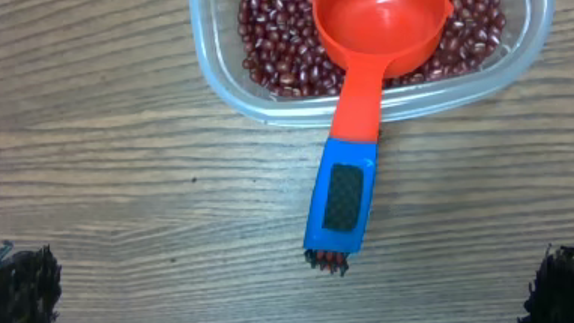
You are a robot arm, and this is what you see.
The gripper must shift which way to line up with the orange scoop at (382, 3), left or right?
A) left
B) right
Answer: B) right
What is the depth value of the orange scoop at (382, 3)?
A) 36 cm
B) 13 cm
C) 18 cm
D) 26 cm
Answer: D) 26 cm
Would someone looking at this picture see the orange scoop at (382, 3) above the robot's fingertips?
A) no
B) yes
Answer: B) yes
